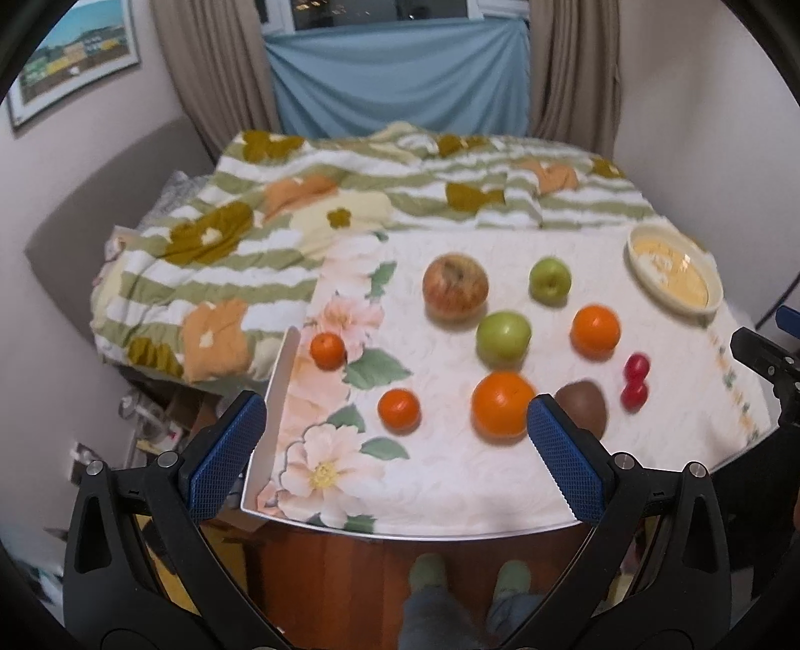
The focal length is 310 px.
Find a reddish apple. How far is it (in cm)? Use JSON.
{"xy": [454, 285], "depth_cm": 30.1}
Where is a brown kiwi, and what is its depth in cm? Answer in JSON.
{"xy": [582, 405], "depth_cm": 21.7}
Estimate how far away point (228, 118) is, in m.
1.13
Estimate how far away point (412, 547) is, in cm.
75.7
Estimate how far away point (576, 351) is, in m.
0.29
